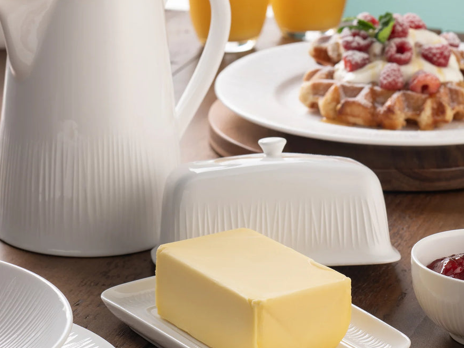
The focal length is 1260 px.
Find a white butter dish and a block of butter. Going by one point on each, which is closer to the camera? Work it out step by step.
White butter dish: at (284, 202), depth ≈ 82.3 cm
Block of butter: at (252, 296), depth ≈ 68.9 cm
Comparison: 68.9 < 82.3
Answer: block of butter
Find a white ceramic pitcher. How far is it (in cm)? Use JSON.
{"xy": [93, 105], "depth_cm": 83.5}
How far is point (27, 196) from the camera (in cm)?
85.0
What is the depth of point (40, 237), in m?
0.855
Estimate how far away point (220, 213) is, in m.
0.820
